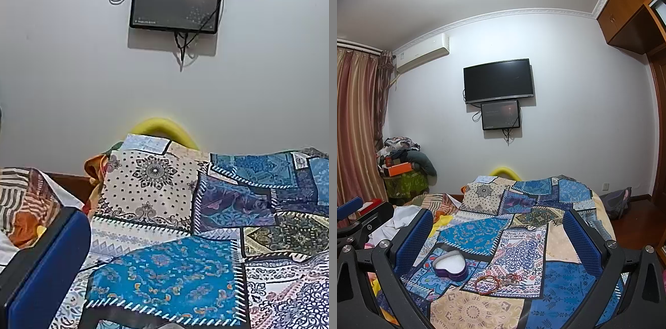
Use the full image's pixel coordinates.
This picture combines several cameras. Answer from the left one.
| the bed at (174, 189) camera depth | 0.85 m. |
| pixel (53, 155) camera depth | 1.83 m. |
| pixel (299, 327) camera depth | 0.37 m. |
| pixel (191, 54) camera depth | 1.60 m. |
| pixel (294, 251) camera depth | 0.61 m. |
